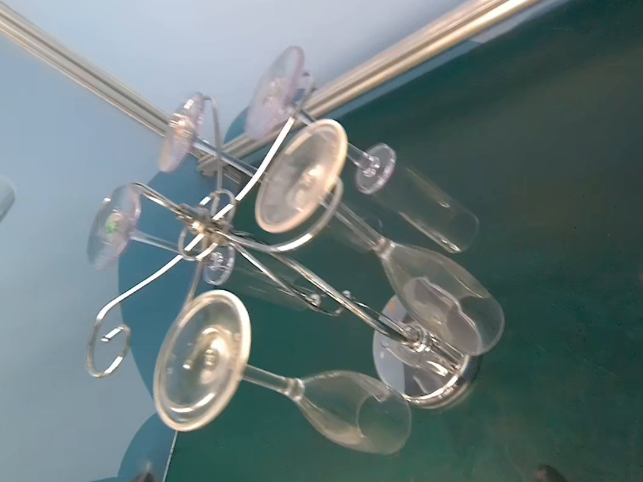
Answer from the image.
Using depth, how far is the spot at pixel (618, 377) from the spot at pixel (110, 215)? roughly 46.5 centimeters
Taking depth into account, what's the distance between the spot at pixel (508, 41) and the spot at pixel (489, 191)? Around 22.9 centimeters.
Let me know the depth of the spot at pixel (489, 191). About 52.5 centimeters from the camera.
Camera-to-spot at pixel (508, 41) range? Depth: 59.6 centimeters.
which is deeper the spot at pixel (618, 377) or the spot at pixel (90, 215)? That's the spot at pixel (90, 215).
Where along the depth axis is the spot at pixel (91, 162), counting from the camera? Approximately 86.8 centimeters.
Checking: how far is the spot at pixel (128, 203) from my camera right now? Approximately 34.8 centimeters.
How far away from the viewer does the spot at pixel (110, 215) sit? Roughly 35.6 centimeters.
